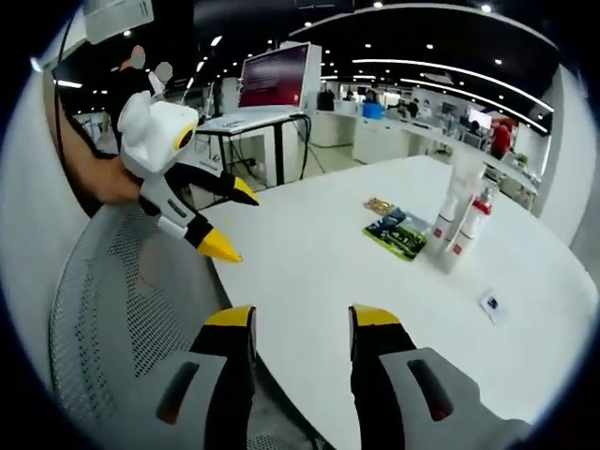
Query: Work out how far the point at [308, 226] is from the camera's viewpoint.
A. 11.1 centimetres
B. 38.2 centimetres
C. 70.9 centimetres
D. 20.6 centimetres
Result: B
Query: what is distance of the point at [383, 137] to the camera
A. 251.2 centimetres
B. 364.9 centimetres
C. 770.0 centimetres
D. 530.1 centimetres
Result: A
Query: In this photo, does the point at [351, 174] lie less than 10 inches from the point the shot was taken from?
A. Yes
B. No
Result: B
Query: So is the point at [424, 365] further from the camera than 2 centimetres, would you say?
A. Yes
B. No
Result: A
